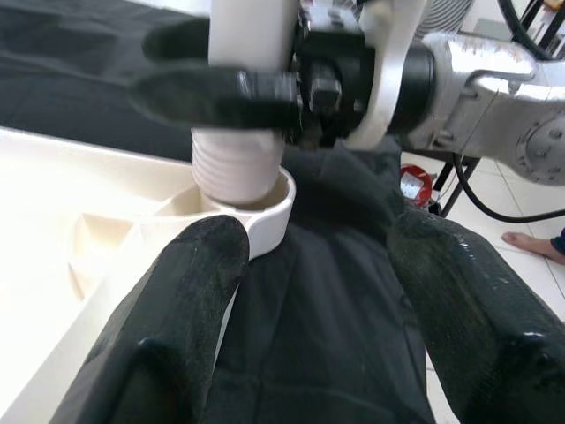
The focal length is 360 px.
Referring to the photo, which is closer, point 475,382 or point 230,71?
point 475,382

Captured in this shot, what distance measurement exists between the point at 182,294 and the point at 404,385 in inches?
6.04

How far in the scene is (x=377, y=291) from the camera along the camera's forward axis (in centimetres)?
21.5

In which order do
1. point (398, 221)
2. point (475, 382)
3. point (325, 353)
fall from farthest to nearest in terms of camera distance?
1. point (325, 353)
2. point (398, 221)
3. point (475, 382)

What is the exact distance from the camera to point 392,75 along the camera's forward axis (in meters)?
0.14

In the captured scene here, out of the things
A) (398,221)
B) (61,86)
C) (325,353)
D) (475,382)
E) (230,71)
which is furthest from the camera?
(61,86)

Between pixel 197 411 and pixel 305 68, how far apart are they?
122mm

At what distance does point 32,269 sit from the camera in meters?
0.18

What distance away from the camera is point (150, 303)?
0.06 metres

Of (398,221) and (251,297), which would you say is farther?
(251,297)

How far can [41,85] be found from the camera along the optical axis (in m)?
0.35

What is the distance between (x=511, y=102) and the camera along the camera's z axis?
166 millimetres

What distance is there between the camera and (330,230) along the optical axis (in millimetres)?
245

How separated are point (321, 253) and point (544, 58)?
0.16 m

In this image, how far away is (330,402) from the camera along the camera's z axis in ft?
0.53

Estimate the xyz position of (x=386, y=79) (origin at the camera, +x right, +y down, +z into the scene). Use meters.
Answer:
(0.041, -0.053, 0.139)

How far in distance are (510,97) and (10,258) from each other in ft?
0.85

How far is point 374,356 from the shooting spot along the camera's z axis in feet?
0.60

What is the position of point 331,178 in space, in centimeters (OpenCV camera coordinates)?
(3.9, -2.7, 29.1)

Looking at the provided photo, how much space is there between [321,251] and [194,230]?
0.15m

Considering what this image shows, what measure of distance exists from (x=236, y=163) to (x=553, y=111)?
15.6 centimetres

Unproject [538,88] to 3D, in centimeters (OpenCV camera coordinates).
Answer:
(12.1, -5.9, 16.5)

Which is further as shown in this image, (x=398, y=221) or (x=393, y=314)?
(x=393, y=314)
